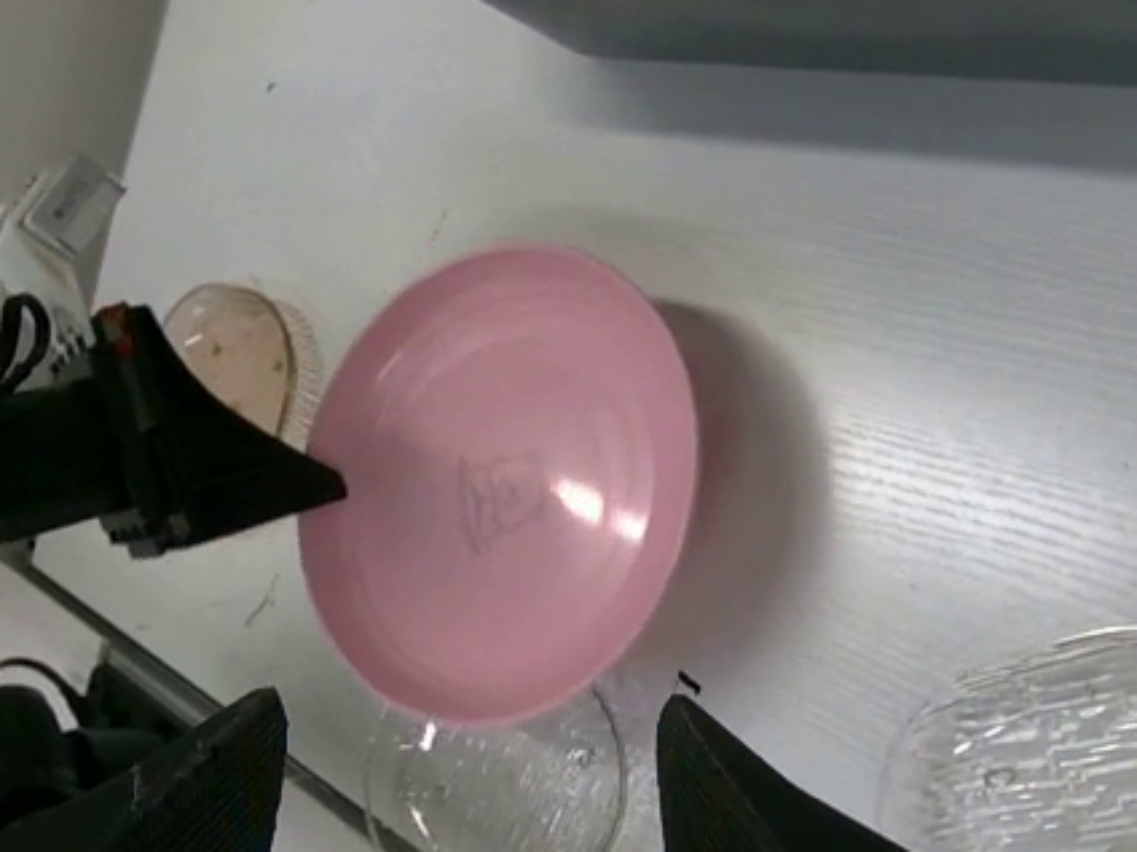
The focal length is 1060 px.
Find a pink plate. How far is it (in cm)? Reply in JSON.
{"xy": [505, 424], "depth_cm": 44.4}
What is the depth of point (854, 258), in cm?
40.4
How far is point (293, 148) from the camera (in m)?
0.62
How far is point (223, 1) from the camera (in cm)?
67.5
